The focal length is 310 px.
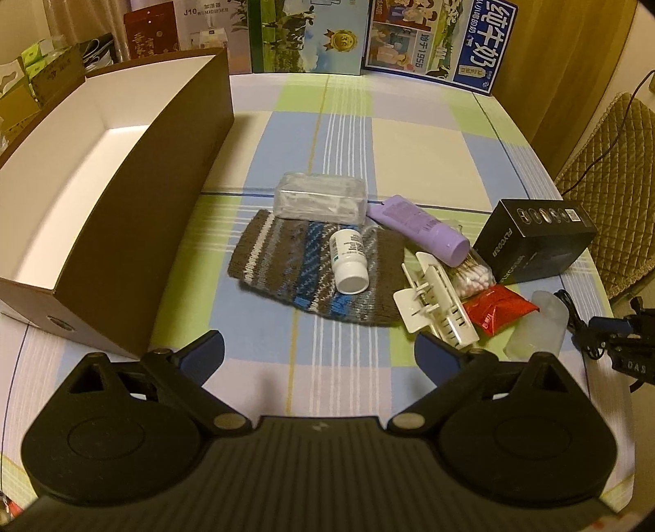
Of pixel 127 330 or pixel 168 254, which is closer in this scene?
pixel 127 330

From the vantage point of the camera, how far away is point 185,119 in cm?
23.8

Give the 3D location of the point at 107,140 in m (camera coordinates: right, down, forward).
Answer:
(-0.333, -0.185, 0.370)

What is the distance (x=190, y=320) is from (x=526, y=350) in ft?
0.96

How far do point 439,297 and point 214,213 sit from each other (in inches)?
8.99

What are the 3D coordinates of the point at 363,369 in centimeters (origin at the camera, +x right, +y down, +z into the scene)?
(3.4, 8.5, 21.9)

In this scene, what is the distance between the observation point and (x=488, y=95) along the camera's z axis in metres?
0.51

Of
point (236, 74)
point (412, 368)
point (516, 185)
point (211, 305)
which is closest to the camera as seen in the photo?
point (412, 368)

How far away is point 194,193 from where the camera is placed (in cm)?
29.3

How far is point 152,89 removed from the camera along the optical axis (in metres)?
0.33

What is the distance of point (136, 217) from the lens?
0.617ft

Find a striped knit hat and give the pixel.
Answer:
(295, 269)

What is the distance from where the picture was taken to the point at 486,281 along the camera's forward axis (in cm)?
23.9

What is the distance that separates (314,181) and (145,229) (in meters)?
0.16

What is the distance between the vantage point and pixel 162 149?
0.685ft

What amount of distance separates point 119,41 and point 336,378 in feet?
5.55

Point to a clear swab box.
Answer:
(319, 199)

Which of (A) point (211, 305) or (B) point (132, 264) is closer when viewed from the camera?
(B) point (132, 264)

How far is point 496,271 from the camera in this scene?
0.804 feet

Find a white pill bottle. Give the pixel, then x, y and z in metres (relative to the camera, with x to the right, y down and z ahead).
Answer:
[348,262], at (0.022, 0.004, 0.223)

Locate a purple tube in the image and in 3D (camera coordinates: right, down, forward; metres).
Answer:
[417, 228], at (0.087, -0.025, 0.259)
